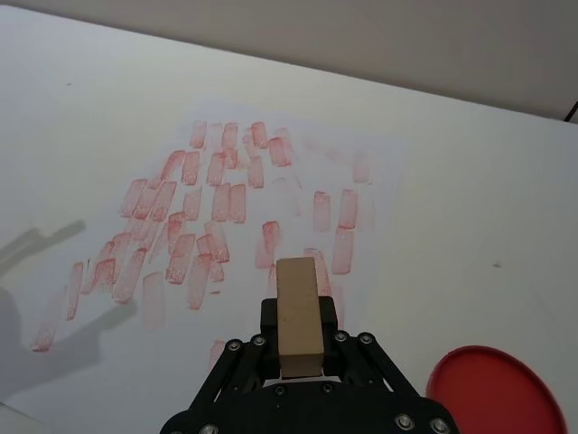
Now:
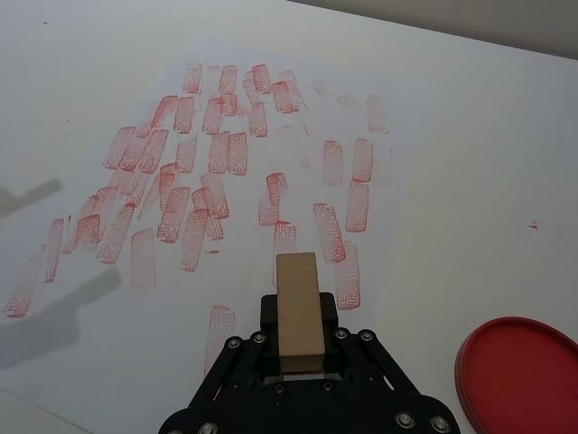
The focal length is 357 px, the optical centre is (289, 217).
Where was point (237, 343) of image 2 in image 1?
on the gripper
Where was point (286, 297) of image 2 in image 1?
moved
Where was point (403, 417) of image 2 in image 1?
on the gripper
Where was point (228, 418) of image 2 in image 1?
on the gripper
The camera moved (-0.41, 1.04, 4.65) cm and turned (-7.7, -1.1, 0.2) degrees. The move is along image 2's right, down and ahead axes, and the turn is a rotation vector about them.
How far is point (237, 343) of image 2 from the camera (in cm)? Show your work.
Match in image 1: it moves with the camera, so can't triangulate
Estimated depth ~ 14.5 cm
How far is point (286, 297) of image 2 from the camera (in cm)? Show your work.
Match in image 1: it moved, so can't triangulate
Estimated depth ~ 15.5 cm
